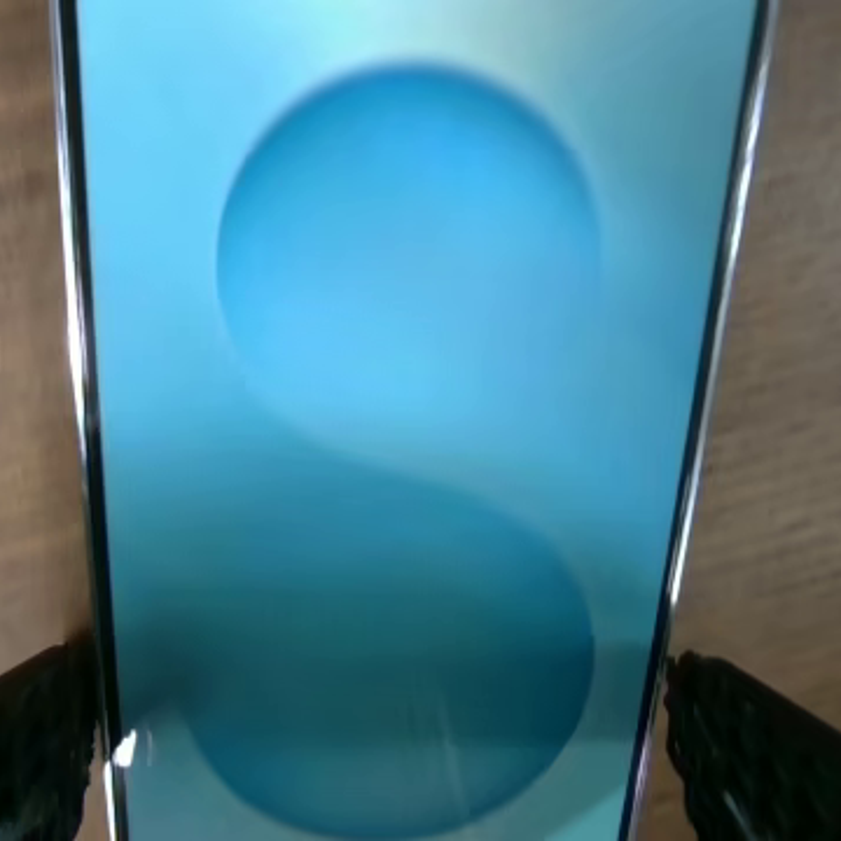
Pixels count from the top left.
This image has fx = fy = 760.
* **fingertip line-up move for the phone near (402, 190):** 0 centimeters right; 6 centimeters up
